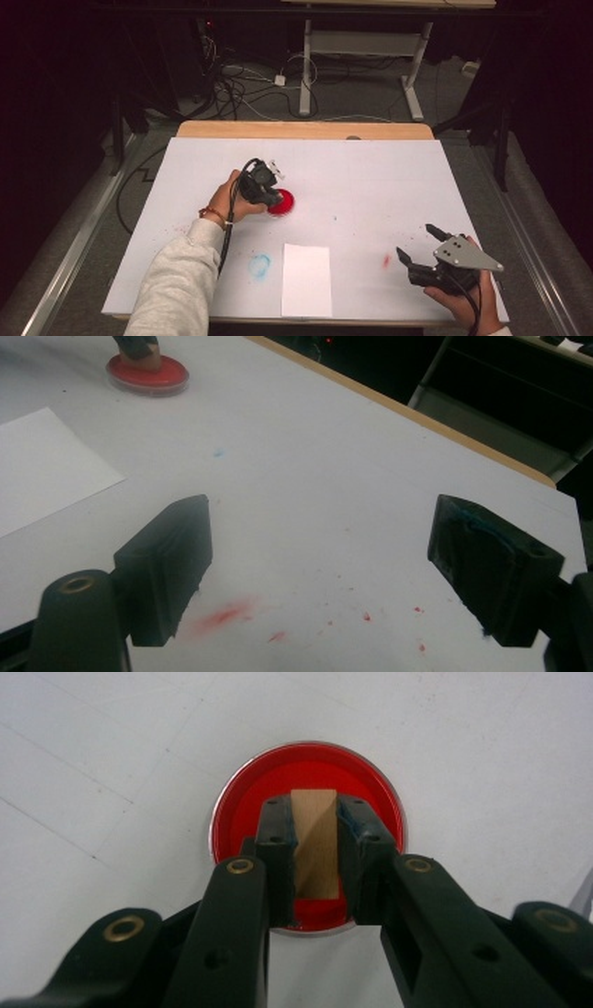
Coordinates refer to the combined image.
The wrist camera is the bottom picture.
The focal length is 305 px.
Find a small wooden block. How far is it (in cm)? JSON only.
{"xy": [315, 843], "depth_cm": 9.9}
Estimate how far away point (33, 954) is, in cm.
13.4
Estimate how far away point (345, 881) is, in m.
0.093
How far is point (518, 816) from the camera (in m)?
0.132
